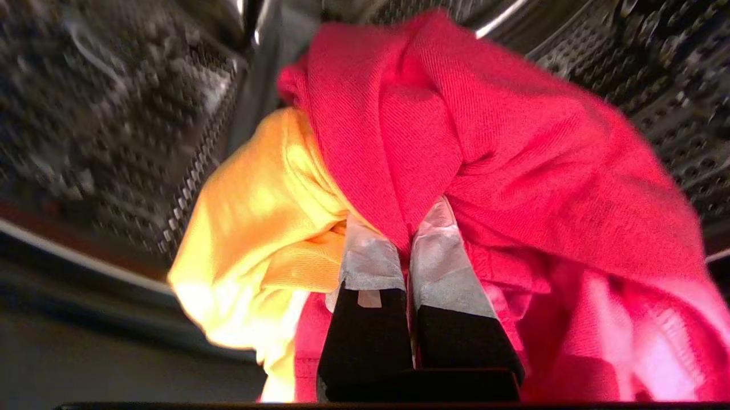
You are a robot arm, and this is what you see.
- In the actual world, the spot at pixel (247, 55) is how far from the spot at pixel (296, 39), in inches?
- Looks like 2.6 in.
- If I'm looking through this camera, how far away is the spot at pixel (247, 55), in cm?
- That's 45.9 cm.
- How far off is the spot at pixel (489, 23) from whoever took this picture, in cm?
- Approximately 47.3 cm.
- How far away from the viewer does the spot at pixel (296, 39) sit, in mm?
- Roughly 472 mm.
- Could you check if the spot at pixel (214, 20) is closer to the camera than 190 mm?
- no
